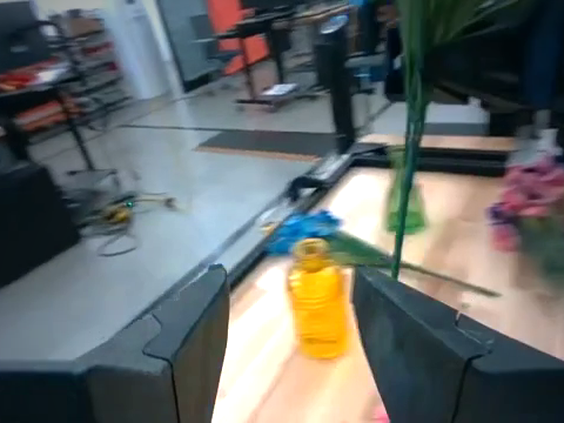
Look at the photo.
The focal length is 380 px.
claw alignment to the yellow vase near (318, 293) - Right 5 cm, down 15 cm
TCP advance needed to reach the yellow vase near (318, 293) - 24 cm
